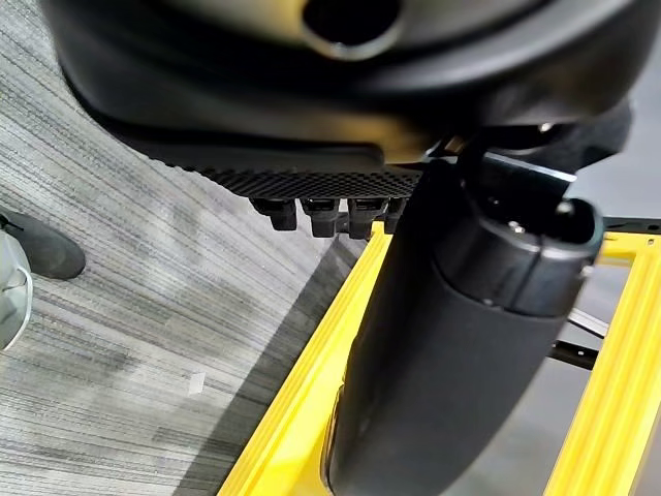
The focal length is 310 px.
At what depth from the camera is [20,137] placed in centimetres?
41.0

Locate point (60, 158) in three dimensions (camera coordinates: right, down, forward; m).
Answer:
(-0.404, -0.146, 0.439)

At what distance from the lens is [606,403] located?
0.277m

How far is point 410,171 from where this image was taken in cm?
7.7

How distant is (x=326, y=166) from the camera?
0.209 ft

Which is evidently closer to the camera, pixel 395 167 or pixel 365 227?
pixel 395 167

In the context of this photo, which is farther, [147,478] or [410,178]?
[147,478]

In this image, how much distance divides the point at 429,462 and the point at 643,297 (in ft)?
1.178

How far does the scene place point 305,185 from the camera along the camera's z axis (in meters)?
0.097

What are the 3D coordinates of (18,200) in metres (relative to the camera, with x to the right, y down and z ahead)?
(-0.448, -0.083, 0.421)

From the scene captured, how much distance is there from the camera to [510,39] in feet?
0.127

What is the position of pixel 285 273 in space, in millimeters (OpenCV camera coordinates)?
(-137, 26, 705)

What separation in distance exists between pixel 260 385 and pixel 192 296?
0.274m

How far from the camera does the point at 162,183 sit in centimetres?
52.3

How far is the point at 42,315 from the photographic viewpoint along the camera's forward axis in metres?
0.462

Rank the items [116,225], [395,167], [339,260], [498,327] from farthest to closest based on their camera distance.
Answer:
[339,260] → [116,225] → [395,167] → [498,327]

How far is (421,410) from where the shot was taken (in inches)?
2.43

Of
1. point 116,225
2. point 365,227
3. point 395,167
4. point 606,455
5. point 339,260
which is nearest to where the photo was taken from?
point 395,167

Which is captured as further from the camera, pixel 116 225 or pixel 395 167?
pixel 116 225

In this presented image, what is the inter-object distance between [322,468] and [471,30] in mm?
104

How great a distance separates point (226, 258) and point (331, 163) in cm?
60.0

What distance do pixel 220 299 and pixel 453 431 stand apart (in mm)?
623

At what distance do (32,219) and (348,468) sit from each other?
576 mm
